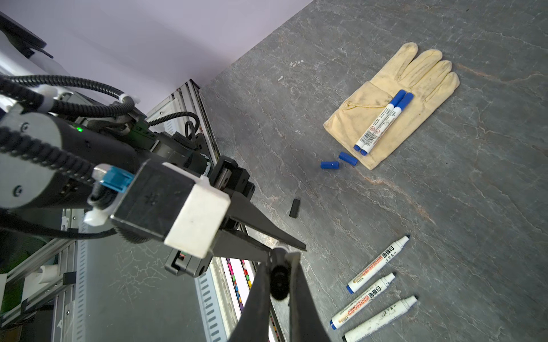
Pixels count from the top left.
Question: Determine whether the cream glove is wider than 5.4 centimetres.
Answer: yes

